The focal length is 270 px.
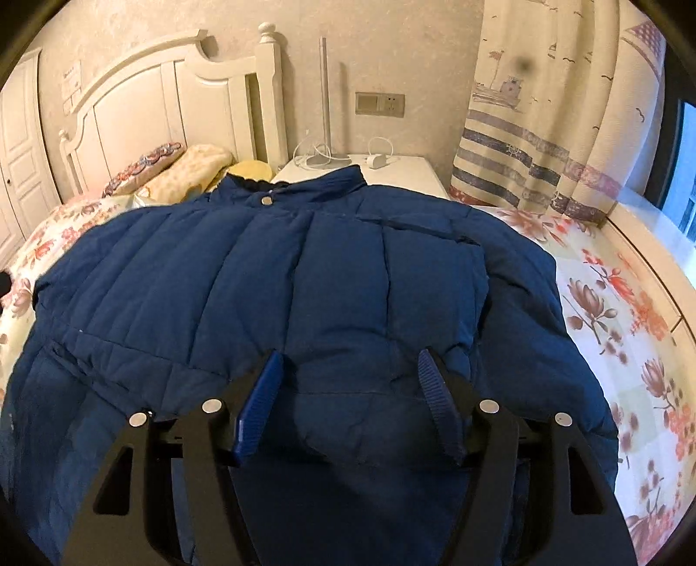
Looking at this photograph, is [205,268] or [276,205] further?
[276,205]

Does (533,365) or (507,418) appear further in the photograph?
(533,365)

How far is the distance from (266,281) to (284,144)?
939mm

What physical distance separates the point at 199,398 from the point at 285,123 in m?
1.02

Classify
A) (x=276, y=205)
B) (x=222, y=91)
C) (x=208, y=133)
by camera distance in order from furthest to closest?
(x=208, y=133)
(x=222, y=91)
(x=276, y=205)

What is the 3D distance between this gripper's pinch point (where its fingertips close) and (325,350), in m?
0.03

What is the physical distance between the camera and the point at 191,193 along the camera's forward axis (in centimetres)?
69.0

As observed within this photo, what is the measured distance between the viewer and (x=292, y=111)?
0.81 metres

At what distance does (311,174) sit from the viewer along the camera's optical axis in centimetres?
77.6

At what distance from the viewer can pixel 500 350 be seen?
11.7 cm

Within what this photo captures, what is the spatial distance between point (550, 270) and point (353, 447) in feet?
0.58

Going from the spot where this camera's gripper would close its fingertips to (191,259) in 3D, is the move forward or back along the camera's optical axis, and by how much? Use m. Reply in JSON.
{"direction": "forward", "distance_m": 0.026}

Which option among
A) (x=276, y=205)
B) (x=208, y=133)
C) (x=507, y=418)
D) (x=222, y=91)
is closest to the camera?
(x=507, y=418)

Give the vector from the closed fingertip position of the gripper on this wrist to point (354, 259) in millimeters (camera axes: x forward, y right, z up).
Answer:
(11, 1, 51)

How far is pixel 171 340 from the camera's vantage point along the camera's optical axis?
116 mm

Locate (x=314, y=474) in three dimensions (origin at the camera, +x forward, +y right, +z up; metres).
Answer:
(0.088, -0.014, -0.076)

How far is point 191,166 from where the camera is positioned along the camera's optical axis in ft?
2.36

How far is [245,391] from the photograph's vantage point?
0.261ft

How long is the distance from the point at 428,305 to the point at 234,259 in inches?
4.44

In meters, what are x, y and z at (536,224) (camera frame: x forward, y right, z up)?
(0.281, 0.245, 0.081)

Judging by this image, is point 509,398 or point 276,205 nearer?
point 509,398

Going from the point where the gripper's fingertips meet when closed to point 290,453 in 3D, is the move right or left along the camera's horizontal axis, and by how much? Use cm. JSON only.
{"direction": "left", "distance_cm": 2.5}

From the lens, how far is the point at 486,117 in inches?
20.87

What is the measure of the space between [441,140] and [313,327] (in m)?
0.99

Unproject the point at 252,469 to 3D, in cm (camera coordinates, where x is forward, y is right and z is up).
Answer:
(8.9, -4.2, -7.8)

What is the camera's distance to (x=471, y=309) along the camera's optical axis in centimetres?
12.0

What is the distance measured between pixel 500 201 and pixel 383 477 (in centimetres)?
73.7
